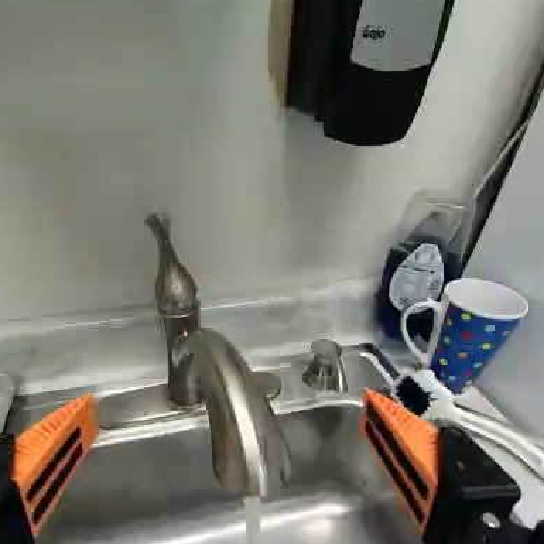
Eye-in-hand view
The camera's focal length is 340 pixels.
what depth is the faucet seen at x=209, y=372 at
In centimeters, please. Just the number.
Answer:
24.3
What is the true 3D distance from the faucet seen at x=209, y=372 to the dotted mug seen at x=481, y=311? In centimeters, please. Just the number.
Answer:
37.2
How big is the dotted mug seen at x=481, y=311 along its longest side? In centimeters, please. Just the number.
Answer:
13.5
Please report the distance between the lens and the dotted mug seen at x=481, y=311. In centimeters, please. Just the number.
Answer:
41.4
